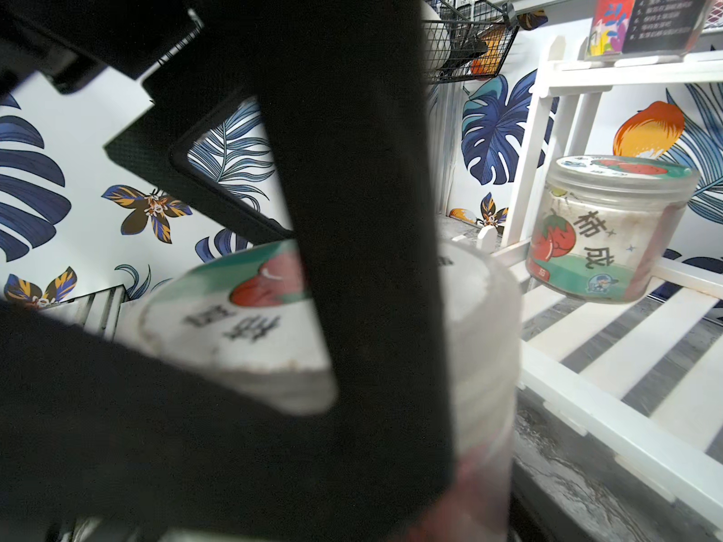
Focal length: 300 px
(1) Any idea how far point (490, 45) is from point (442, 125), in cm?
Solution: My estimate is 17.8 cm.
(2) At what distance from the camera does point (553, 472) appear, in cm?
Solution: Approximately 26.7 cm.
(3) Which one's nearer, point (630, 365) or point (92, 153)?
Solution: Looks like point (630, 365).
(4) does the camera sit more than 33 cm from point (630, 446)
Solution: No
